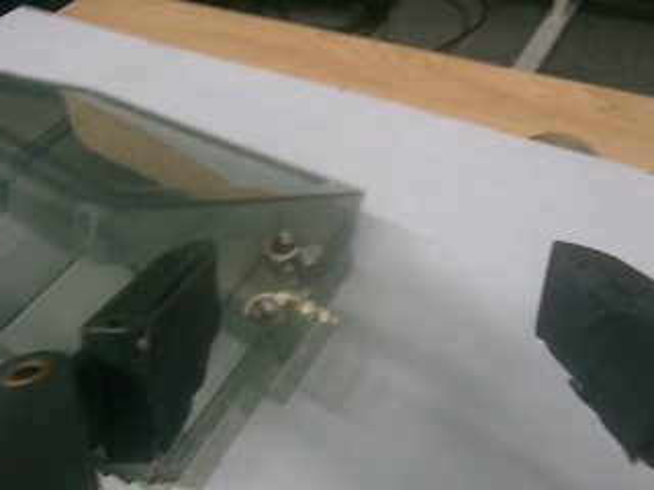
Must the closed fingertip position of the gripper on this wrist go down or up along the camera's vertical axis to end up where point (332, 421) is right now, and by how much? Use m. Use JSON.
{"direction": "down", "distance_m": 0.069}

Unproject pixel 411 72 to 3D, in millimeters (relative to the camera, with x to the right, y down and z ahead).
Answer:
(69, -140, 358)

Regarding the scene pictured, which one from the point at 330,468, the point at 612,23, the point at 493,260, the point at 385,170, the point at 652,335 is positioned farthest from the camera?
the point at 612,23

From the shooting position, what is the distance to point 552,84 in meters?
0.327

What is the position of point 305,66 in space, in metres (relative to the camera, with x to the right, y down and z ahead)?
(-0.018, -0.154, 0.382)

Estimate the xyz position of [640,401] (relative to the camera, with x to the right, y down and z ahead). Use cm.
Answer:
(4.7, 2.3, 6.5)

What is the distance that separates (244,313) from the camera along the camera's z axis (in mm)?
216

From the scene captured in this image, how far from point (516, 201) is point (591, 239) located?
4.3 centimetres

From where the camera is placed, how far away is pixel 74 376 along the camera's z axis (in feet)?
0.204

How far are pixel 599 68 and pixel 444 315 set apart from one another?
1.378 meters

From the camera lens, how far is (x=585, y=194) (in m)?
0.240

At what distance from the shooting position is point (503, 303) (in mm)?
209

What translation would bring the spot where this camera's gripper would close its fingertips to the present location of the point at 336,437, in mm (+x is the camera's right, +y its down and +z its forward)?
(-7, 74, 72)

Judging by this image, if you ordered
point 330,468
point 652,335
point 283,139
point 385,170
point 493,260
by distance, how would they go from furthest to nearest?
point 283,139 → point 385,170 → point 493,260 → point 330,468 → point 652,335

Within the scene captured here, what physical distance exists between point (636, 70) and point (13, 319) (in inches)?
60.05

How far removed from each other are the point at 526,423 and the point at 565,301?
0.390 ft

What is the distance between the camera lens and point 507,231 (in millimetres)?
232

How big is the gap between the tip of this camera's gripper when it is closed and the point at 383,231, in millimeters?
133

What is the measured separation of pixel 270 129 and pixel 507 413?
22.5 cm

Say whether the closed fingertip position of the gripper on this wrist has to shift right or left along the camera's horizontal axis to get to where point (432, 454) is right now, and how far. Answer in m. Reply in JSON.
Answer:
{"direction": "right", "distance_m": 0.031}

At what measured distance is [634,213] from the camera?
0.228 meters

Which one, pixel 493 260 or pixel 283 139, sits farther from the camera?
pixel 283 139

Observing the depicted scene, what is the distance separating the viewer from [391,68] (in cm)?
36.5

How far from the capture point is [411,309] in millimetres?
214

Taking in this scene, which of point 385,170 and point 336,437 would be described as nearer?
point 336,437

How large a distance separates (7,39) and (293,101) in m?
0.325
